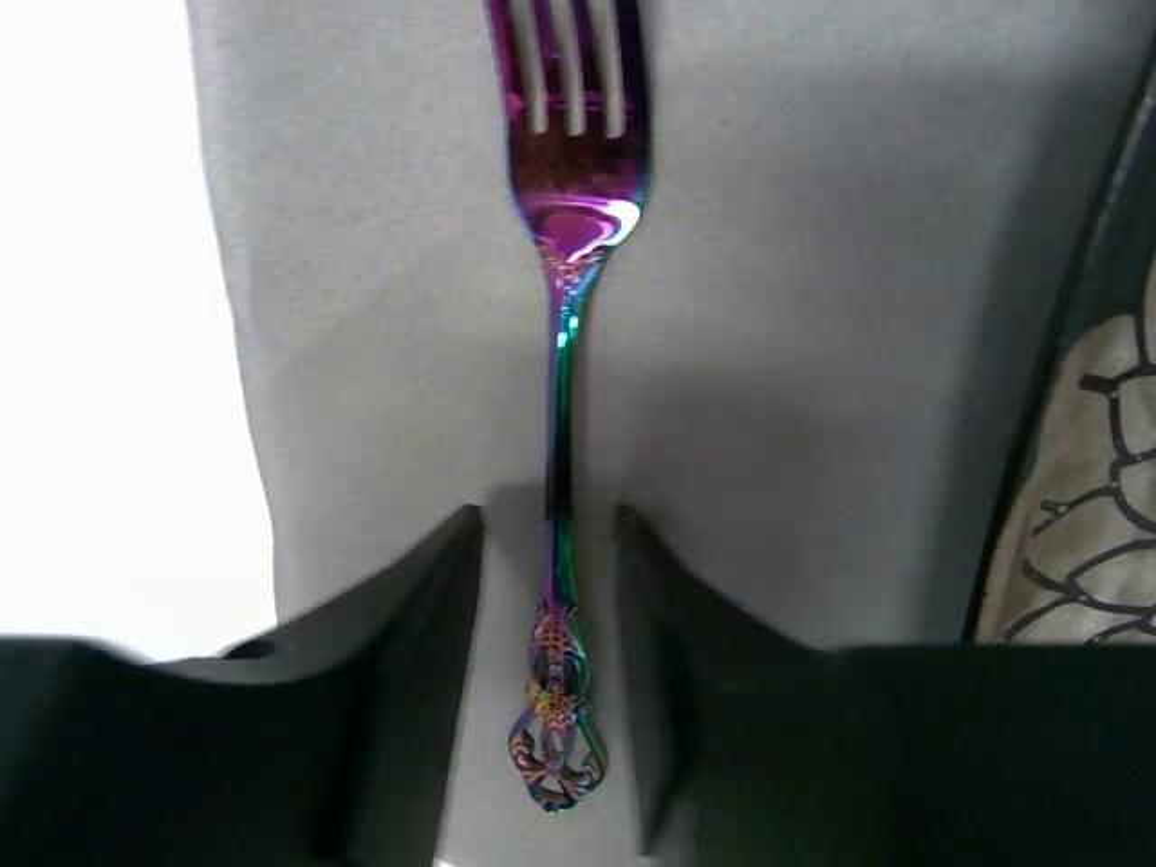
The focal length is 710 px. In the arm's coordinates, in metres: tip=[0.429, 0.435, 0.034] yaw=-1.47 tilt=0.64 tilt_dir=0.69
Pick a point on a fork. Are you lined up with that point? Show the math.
Fork: at (580, 185)
Spot straight below the gripper: (548, 523)
Offset right in the image ≈ 0.009 m
Offset up in the image ≈ 0.067 m
Image right, in the arm's axes = (cos(yaw), sin(yaw)) = (cos(-1.47), sin(-1.47)) = (0.101, -0.995)
Image up, in the arm's axes = (-sin(yaw), cos(yaw)) = (0.995, 0.101)
Move = offset right × image right + offset up × image up = 0.009 × (0.101, -0.995) + 0.067 × (0.995, 0.101) = (0.068, -0.002) m
New position = tip + move = (0.429, 0.435) + (0.068, -0.002) = (0.497, 0.433) m
Length of the move = √(0.068² + (-0.002)²) = 0.068 m
Lined up (within 0.02 m)? 0.068 ≥ 0.02, so no
